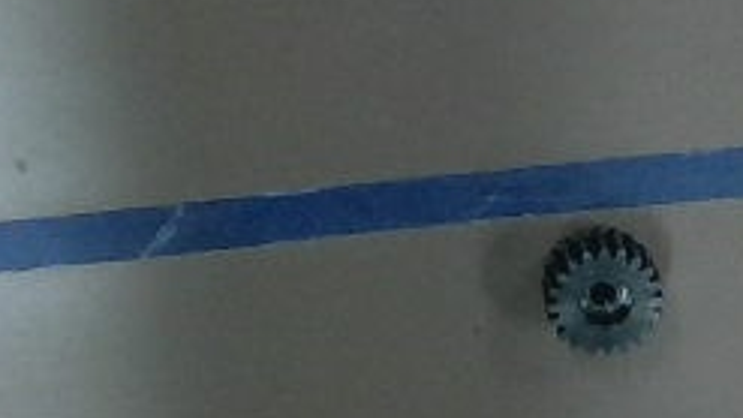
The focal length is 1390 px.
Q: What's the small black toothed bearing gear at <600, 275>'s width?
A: 2.1 cm
